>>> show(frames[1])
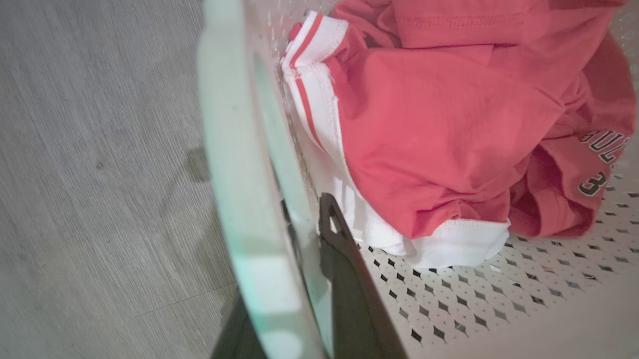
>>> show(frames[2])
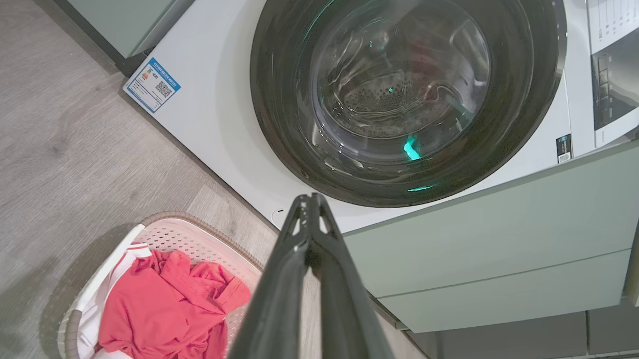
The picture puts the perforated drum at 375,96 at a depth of 47.3 centimetres.
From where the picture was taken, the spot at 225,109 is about 50.3 centimetres away.
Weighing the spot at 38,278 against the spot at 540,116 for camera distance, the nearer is the spot at 38,278.
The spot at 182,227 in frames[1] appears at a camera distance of 37.9 centimetres.
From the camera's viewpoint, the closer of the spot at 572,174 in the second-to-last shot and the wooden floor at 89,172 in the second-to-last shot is the spot at 572,174 in the second-to-last shot.
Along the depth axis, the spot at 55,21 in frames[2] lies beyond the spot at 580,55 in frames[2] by 11.0 centimetres.
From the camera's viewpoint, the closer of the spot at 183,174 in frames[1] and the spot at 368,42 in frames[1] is the spot at 368,42 in frames[1].
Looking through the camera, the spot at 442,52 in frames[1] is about 13.8 centimetres away.
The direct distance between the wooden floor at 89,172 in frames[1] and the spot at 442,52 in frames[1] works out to 44.8 centimetres.
